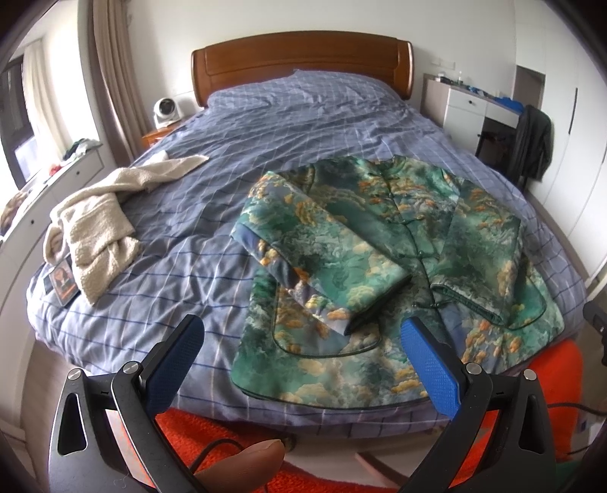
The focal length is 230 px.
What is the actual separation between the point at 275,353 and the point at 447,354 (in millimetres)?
221

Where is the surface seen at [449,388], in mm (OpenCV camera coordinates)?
(52, 49, 61)

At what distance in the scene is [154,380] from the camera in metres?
0.065

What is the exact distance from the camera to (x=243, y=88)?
53.61 inches

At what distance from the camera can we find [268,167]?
2.037ft

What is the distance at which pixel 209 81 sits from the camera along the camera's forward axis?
1460 millimetres

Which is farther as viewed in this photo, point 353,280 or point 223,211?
point 223,211

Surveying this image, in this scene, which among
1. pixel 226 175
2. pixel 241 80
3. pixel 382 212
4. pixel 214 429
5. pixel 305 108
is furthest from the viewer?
pixel 241 80

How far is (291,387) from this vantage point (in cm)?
23.5

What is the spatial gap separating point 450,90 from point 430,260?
1.745 meters

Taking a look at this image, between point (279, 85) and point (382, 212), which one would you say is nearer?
point (382, 212)

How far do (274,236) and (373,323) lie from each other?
193 mm

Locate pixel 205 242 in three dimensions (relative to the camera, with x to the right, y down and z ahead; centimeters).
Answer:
(-19.0, -1.9, 43.9)

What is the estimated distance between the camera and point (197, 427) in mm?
231

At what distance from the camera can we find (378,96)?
127.3cm

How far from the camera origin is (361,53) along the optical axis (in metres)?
1.321

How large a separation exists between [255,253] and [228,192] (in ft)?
0.883

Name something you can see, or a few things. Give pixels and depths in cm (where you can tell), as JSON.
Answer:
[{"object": "green patterned jacket", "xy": [379, 242], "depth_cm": 39.0}, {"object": "cream fleece garment", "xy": [99, 224]}, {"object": "small card", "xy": [63, 280]}]
